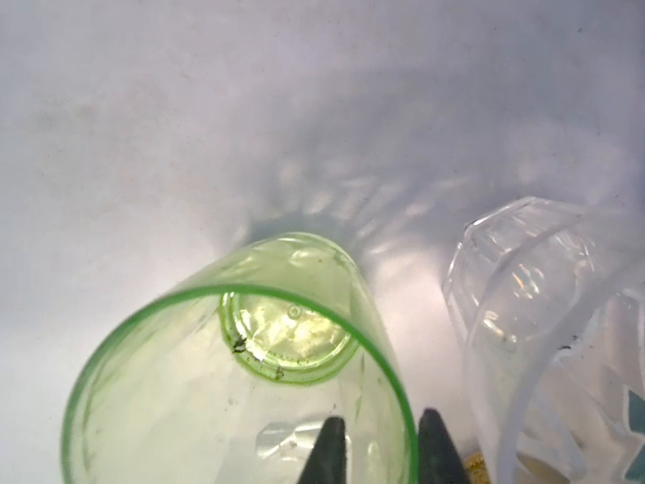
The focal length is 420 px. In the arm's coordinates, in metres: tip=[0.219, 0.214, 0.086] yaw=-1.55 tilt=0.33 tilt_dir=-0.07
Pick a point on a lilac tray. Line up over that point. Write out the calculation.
Lilac tray: pixel (96, 48)
Going straight down, the gripper lands at: (362, 306)
Gap right in the picture ≈ -0.093 m
Gap up in the picture ≈ 0.092 m
Picture right, in the arm's axes = (cos(yaw), sin(yaw)) = (cos(-1.55), sin(-1.55)) = (0.021, -1.000)
Picture up, in the arm's axes = (-sin(yaw), cos(yaw)) = (1.000, 0.021)
Move = gap right * picture right + gap up * picture up = -0.093 * (0.021, -1.000) + 0.092 * (1.000, 0.021) = (0.090, 0.095) m
New position = tip + move = (0.219, 0.214) + (0.090, 0.095) = (0.309, 0.309) m
Length of the move = sqrt(0.090^2 + 0.095^2) = 0.131 m
Lined up already (within 0.02 m)? 0.131 >= 0.02, so no
